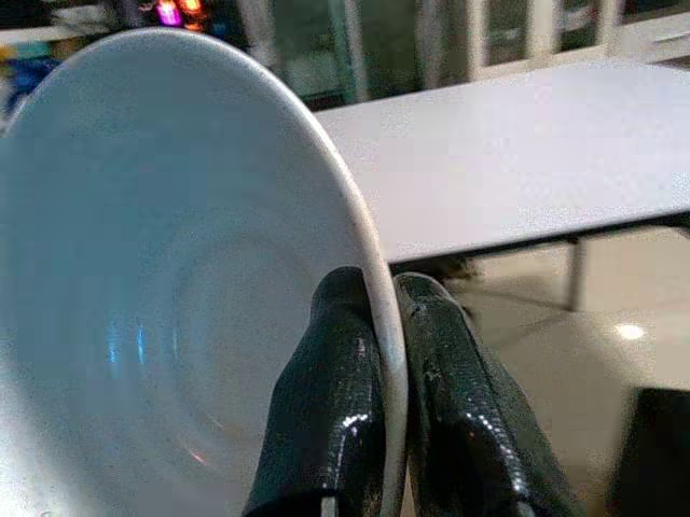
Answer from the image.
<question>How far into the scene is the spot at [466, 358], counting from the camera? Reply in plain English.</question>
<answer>The spot at [466, 358] is at a depth of 0.063 m.</answer>
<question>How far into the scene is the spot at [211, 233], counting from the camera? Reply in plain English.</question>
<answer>The spot at [211, 233] is at a depth of 0.134 m.</answer>
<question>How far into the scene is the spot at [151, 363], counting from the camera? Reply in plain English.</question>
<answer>The spot at [151, 363] is at a depth of 0.142 m.</answer>
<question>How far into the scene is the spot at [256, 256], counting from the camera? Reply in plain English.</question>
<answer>The spot at [256, 256] is at a depth of 0.129 m.</answer>
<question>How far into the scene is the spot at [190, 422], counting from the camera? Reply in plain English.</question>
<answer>The spot at [190, 422] is at a depth of 0.137 m.</answer>
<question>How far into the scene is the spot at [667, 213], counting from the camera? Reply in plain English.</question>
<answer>The spot at [667, 213] is at a depth of 0.354 m.</answer>
